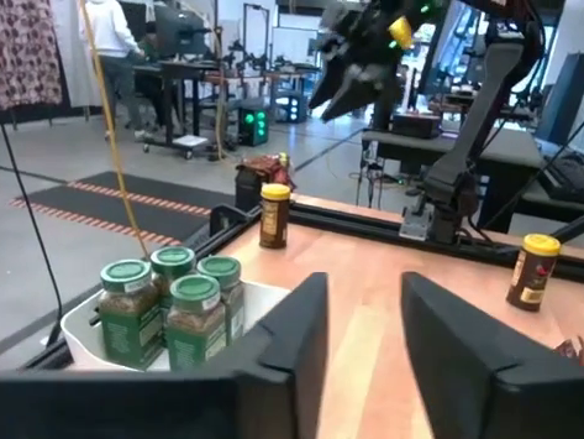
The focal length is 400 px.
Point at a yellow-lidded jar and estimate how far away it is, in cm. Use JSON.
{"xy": [537, 257], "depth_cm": 56.0}
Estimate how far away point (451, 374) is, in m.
0.073
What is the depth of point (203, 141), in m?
4.516
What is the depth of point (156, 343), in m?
0.416
